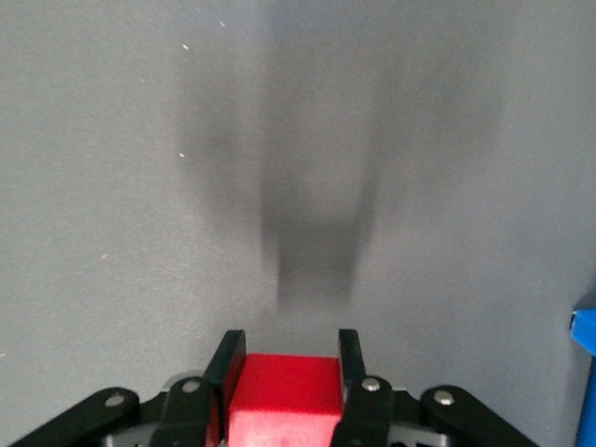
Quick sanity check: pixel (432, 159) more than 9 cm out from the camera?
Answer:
yes
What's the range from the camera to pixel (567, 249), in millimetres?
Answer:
~219 mm
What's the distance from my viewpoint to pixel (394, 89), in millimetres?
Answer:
~184 mm
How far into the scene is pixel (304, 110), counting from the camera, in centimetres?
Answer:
~18.3 cm
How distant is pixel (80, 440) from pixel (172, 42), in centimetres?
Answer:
~14.4 cm
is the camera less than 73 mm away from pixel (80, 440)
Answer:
no
